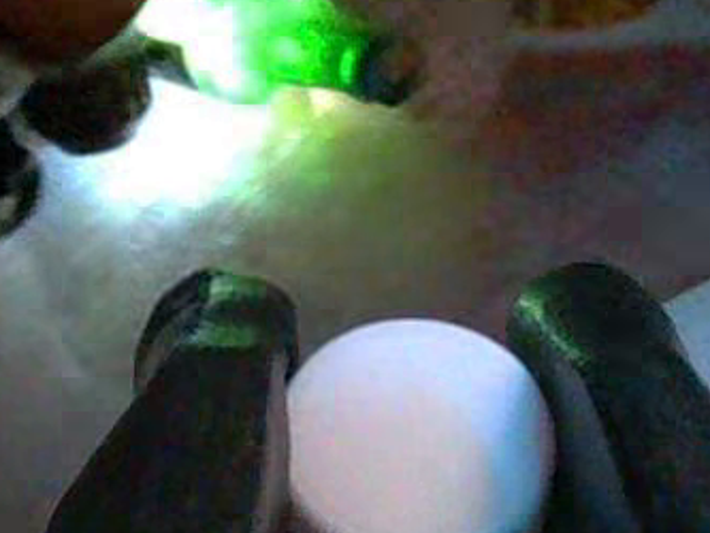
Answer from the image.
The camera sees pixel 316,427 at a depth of 3in.
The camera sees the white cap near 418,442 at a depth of 3in.
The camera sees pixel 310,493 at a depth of 3in.
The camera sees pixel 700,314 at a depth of 10in.
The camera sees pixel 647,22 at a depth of 17in.
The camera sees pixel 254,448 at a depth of 3in.
